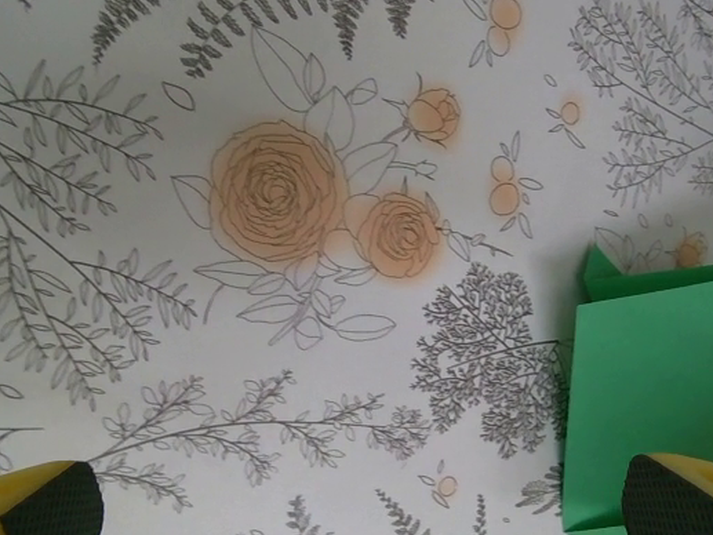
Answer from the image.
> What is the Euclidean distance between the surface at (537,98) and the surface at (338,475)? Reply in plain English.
About 14.4 cm.
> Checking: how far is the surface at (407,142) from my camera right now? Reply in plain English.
I'd say 16.9 cm.
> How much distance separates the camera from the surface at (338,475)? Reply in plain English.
Estimated at 16.8 cm.
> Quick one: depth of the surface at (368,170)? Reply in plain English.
I'd say 16.4 cm.
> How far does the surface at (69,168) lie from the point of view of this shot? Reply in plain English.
The camera is 13.0 cm from the surface at (69,168).
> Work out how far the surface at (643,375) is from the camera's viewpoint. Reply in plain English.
Somewhere near 19.7 cm.
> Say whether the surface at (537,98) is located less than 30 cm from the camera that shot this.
yes
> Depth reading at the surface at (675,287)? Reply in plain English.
The camera is 19.1 cm from the surface at (675,287).
